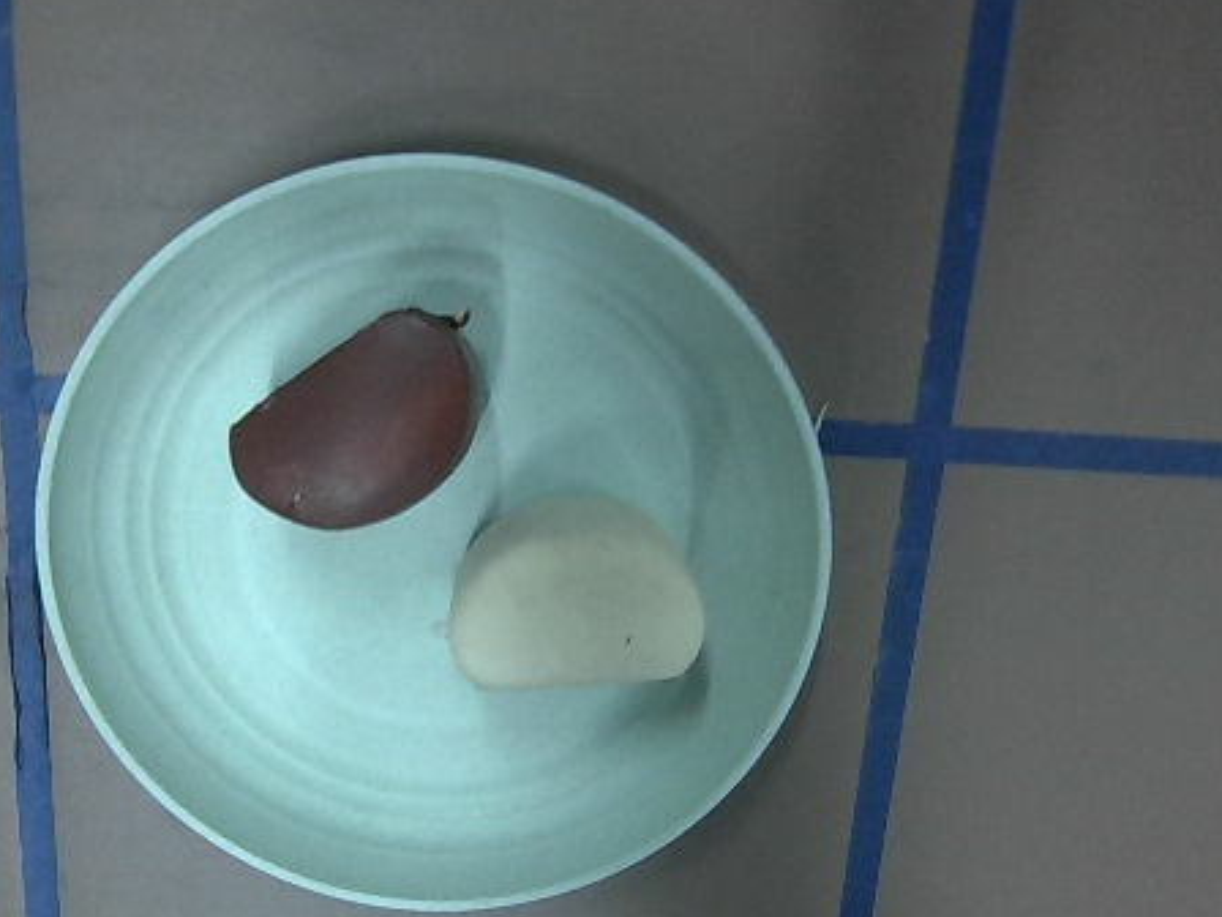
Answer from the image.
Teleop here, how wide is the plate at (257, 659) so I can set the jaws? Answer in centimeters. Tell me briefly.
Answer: Edge to edge, the plate at (257, 659) spans 19.7 cm.
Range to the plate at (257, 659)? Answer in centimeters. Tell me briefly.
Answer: From the lens, the plate at (257, 659) is about 34.8 cm away.
